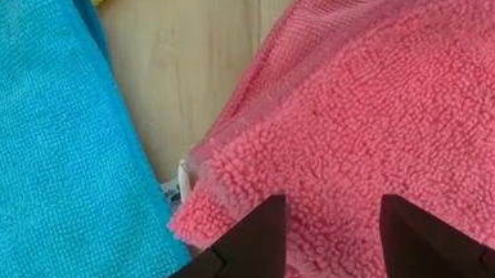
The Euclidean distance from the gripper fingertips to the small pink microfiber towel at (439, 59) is 6.3 cm.
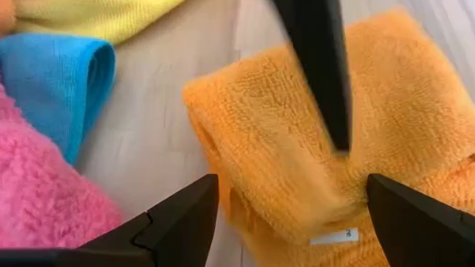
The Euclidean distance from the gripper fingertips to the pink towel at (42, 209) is 8.4 cm.
